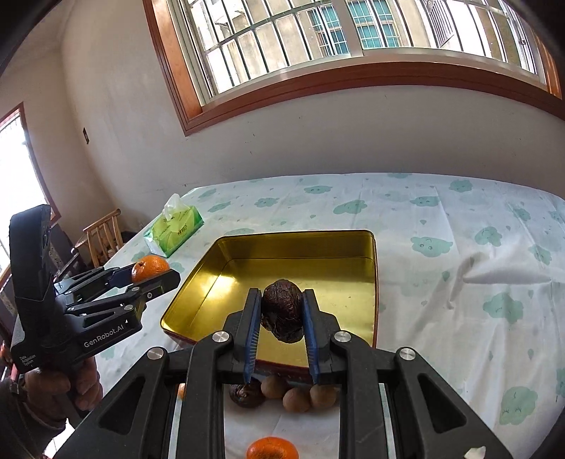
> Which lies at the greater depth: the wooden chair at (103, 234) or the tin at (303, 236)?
wooden chair
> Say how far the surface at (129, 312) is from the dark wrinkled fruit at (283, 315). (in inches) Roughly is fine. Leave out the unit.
4
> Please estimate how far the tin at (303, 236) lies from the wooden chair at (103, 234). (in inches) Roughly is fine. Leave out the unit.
56
